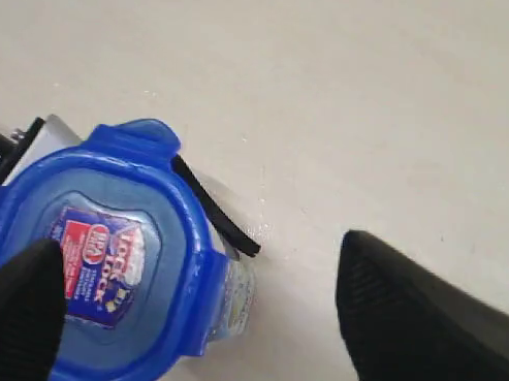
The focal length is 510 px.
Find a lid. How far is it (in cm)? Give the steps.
Location: (146, 268)
Edge pixels: (41, 159), (160, 375)
Apparent size = √((160 - 41)² + (375 - 159)²) = 247 px
Actual size ≈ 9.0 cm
Depth = focal length · actual size / apparent size = 510 · 9.0 / 247 = 18.6 cm
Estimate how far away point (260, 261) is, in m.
0.336
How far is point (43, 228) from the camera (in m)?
0.187
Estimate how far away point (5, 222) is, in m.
0.195
